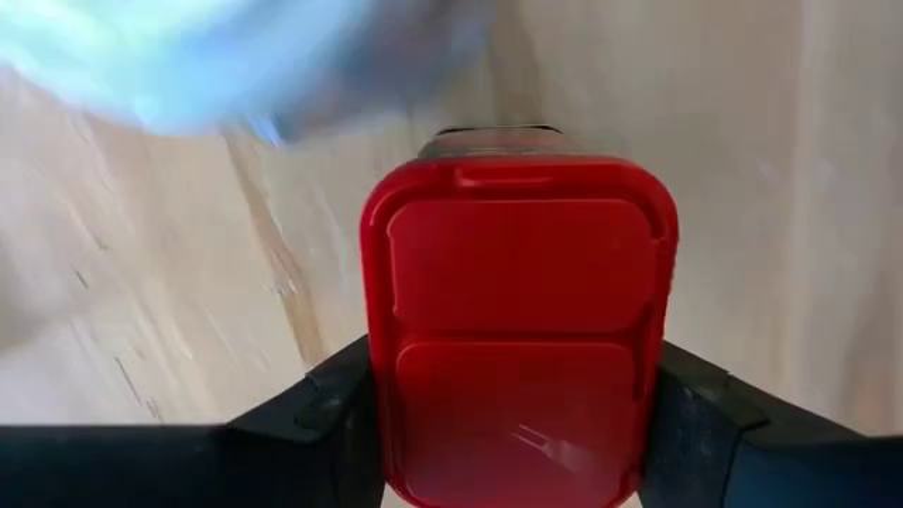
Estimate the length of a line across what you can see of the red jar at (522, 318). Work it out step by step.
True size: about 4.7 cm
Edges: (367, 318), (665, 318)
Apparent size = 665 - 367 = 298 px
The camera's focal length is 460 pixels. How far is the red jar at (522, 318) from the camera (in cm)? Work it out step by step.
Depth = focal length * true size / apparent size = 460 * 4.7 / 298 = 7.3 cm
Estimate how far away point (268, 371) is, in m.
0.19
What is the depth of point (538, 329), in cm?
7.0
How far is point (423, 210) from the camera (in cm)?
6.5
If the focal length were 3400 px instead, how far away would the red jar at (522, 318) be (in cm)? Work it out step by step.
Depth = focal length * true size / apparent size = 3400 * 4.7 / 298 = 53.6 cm
